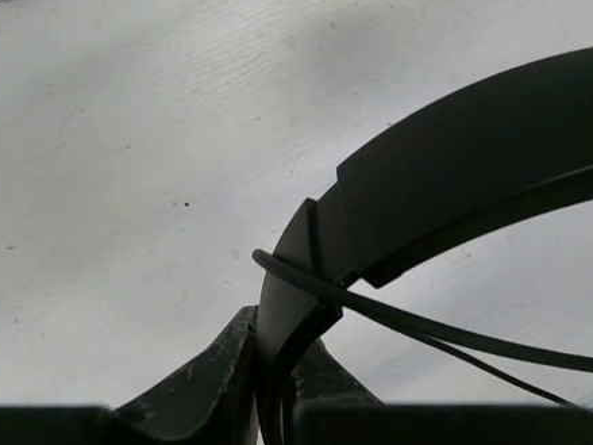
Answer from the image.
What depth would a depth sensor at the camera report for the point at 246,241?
Approx. 315 millimeters.

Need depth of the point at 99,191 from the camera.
Approx. 300 millimeters.

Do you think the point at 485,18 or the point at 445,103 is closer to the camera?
The point at 445,103.

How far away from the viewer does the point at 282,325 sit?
Approx. 95 millimeters.

